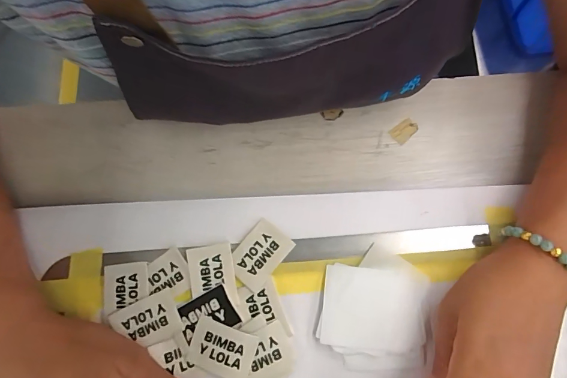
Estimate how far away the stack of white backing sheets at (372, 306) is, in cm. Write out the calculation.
Opposite edges: (373, 242), (373, 371)
True size: about 9.6 cm
Apparent size = 371 - 242 = 129 px
Focal length: about 360 px
Distance from the camera = focal length * true size / apparent size = 360 * 9.6 / 129 = 26.8 cm
